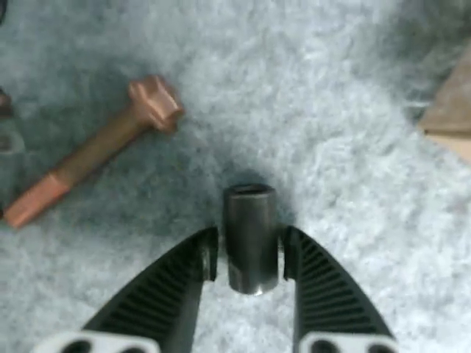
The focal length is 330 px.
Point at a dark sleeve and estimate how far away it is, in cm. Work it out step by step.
Location: (250, 216)
Opposite edges: (225, 242), (280, 235)
Size in the image = √((280 − 225)² + (242 − 235)²) = 55 px
Real size ≈ 1.8 cm
Distance = focal length × real size / size in the image = 330 × 1.8 / 55 = 10.8 cm
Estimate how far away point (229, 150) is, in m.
0.111
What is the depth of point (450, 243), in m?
0.117
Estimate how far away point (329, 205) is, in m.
0.114
